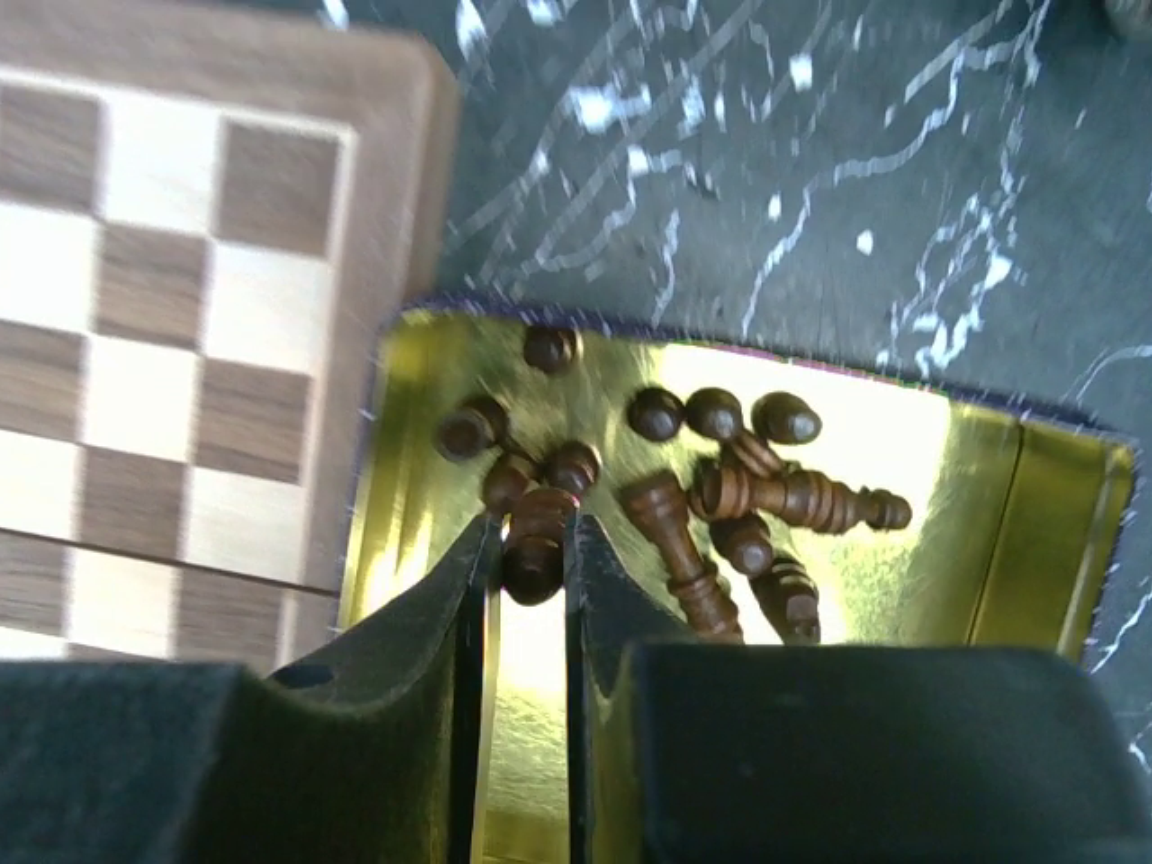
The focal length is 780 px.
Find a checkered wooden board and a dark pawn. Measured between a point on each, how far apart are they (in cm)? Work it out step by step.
Checkered wooden board: pixel (92, 306), depth ≈ 20.3 cm
Dark pawn: pixel (654, 413), depth ≈ 20.8 cm
Offset in the image plane ≈ 15.0 cm
Depth offset = 20.8 − 20.3 = 0.5 cm
Straight-line distance = √(offset in the image plane² + depth offset²) = √(15.0² + 0.5²) = 15.0 cm
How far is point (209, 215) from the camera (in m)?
0.198
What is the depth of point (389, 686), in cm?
7.0
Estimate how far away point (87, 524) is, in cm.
21.2
